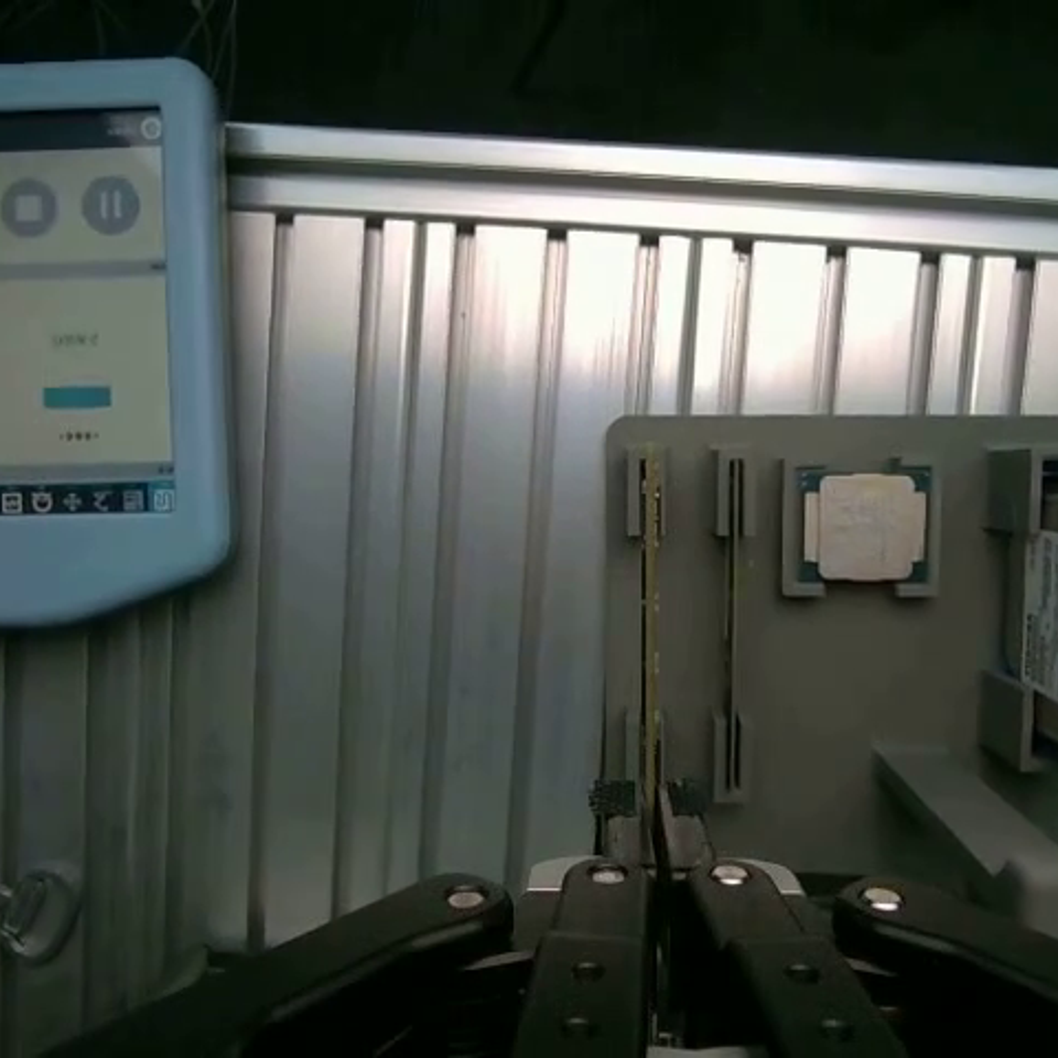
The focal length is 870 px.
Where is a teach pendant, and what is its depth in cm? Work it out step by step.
Position in the image: (36, 331)
Edge pixels: (58, 65), (58, 622)
Apparent span = 622 - 65 = 557 px
Real span ~ 22.6 cm
Distance from the camera = focal length * real span / apparent span = 870 * 22.6 / 557 = 35.3 cm
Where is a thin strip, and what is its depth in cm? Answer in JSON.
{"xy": [732, 596], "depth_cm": 36.6}
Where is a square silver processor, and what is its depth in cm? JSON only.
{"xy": [867, 530], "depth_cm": 35.7}
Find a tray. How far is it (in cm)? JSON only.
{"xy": [854, 730], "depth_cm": 37.4}
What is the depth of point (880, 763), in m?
0.372
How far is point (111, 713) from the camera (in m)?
0.397
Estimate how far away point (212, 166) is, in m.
0.353
